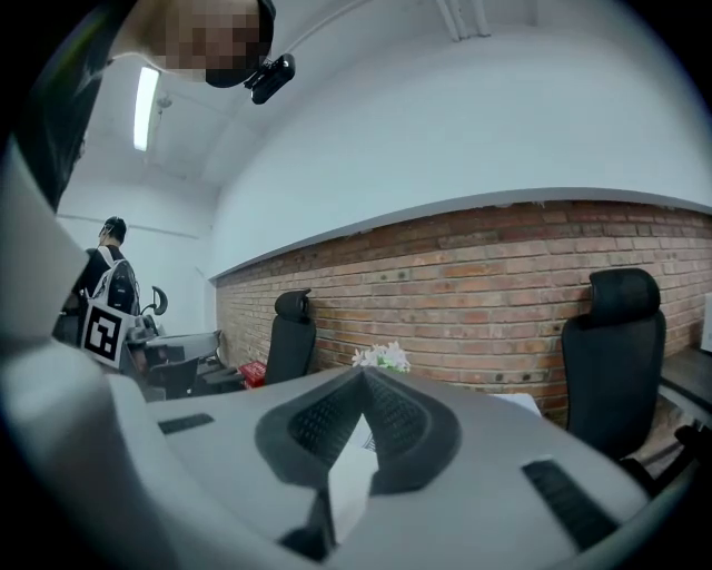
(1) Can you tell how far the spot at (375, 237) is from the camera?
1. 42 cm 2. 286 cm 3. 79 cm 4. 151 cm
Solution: 3
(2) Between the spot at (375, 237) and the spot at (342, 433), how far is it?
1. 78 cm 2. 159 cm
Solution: 1
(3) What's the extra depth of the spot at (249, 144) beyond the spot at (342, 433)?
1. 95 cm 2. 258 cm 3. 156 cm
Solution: 3
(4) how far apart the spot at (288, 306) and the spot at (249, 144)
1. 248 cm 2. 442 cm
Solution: 1
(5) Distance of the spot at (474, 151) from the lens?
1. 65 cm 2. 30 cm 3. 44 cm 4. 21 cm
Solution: 3
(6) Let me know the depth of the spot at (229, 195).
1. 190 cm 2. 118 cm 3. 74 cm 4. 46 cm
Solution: 1
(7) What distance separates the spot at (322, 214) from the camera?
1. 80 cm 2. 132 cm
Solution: 1
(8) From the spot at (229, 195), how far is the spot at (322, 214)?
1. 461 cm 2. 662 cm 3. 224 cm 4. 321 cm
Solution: 3
